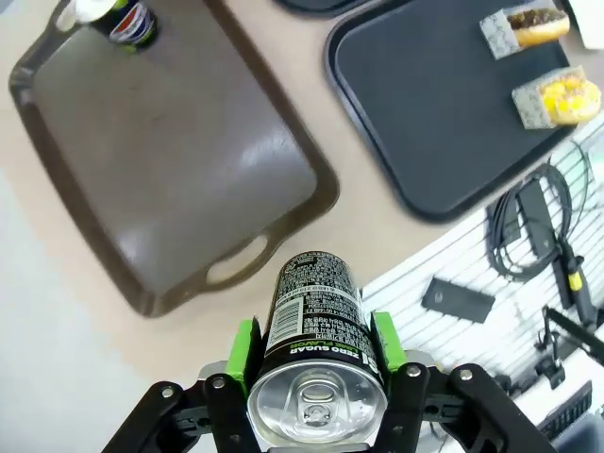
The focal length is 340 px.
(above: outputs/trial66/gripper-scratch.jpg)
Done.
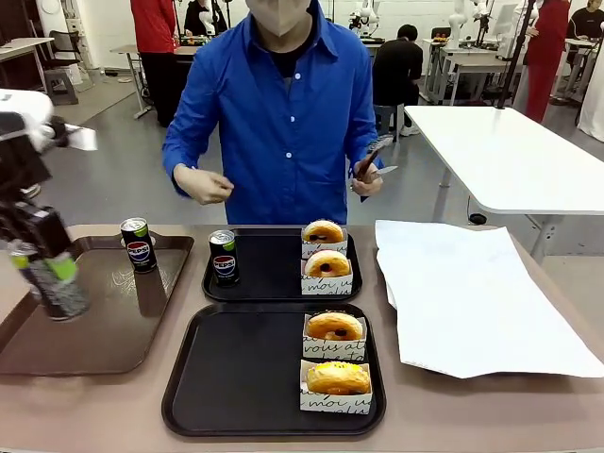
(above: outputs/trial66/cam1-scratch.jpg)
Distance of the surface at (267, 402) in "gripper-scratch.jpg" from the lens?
About 125 mm from the camera.
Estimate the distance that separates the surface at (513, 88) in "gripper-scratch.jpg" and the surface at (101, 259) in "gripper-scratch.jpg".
Approximately 567 mm.
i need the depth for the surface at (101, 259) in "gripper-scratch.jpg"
Depth: 365 mm.
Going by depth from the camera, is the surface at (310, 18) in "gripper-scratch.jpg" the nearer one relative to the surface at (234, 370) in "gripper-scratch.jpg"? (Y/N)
N
